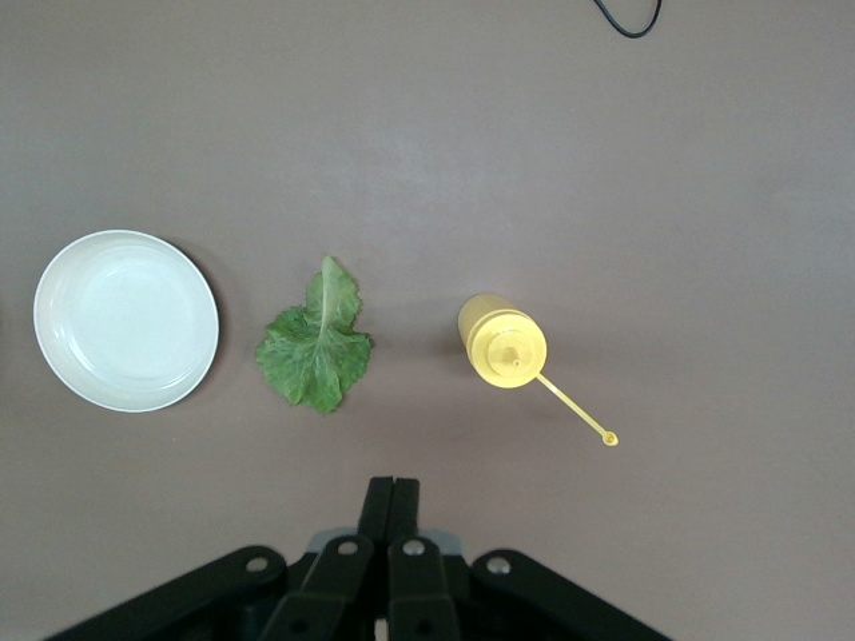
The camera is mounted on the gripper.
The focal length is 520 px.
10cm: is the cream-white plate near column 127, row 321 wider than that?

yes

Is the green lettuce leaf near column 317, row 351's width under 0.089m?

no

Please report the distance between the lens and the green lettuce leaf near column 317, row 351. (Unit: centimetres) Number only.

56.1

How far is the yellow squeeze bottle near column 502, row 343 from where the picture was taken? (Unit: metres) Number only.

0.409

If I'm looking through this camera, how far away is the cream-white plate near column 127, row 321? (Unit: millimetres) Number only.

569

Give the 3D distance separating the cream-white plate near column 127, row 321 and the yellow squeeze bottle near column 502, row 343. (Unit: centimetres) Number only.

42.5

